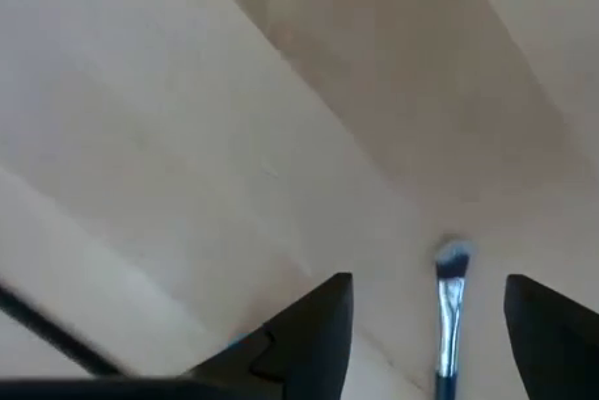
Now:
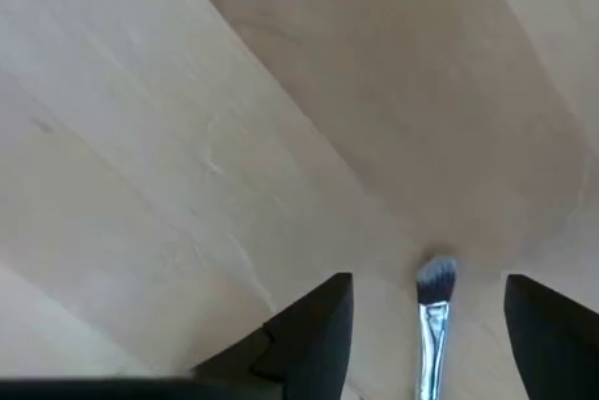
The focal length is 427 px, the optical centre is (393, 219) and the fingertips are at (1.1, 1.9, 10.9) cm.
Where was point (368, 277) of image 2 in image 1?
[394, 256]
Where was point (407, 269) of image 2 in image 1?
[427, 249]
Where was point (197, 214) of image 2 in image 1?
[253, 205]
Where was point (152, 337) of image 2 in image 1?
[217, 307]
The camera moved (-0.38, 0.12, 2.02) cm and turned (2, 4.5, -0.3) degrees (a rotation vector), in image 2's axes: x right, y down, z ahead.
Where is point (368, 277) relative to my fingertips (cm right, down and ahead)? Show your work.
Match in image 1: (394, 256)
Lens distortion: small
Corrected for the turn = (394, 256) rotated by (-2, -4.5, 0.3) degrees = (360, 271)
Shift in x = 360 - 368 = -8 px, too small to triangulate
Estimated depth: about 11.6 cm
Right of the camera = (x - centre x) * depth / focal length = (368 - 393) * 11.6 / 427 = -0.7 cm
Down from the camera = (y - centre y) * depth / focal length = (277 - 219) * 11.6 / 427 = 1.6 cm
From the fingertips = (right, down, depth) - fingertips = (-0.7, 1.6, 11.6) - (1.1, 1.9, 10.9) = (-1.8, -0.3, 0.7) cm
Between the fingers? maybe
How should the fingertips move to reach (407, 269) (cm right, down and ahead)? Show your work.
Match in image 1: (427, 249)
Lens distortion: small
Corrected for the turn = (427, 249) rotated by (-2, -4.5, 0.3) degrees = (393, 264)
Shift in x = 393 - 407 = -14 px
Pixels from centre = 393 - 393 = 0 px
Depth = (focal length * move right - pixels from centre * move ahead) / shift = (427 * (-0.38) - 0 * 2.02) / (-14) = (-162.26 - 0) / (-14) = -162.26 / (-14) = 11.6 cm
Right of the camera = (x - centre x) * depth / focal length = (407 - 393) * 11.6 / 427 = 0.4 cm
Down from the camera = (y - centre y) * depth / focal length = (269 - 219) * 11.6 / 427 = 1.4 cm
From the fingertips = (right, down, depth) - fingertips = (0.4, 1.4, 11.6) - (1.1, 1.9, 10.9) = (-0.7, -0.5, 0.7) cm
Between the fingers? maybe
